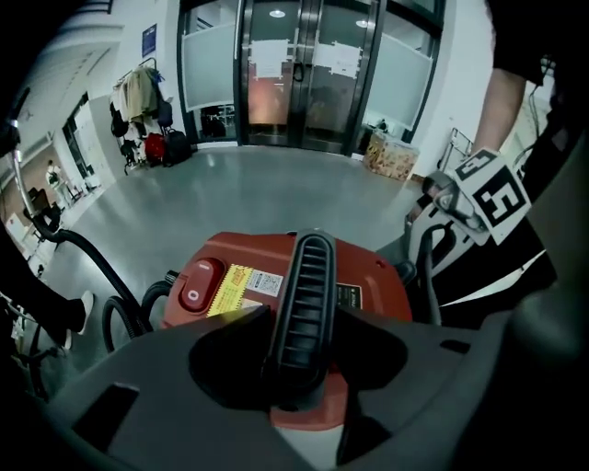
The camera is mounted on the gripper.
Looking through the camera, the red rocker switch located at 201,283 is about 11.4 cm away.
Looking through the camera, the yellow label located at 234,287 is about 11.8 cm away.
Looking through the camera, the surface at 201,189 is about 100.8 cm away.
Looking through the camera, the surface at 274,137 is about 180.9 cm away.
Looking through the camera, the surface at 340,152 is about 185.2 cm away.
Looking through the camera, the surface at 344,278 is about 13.7 cm away.
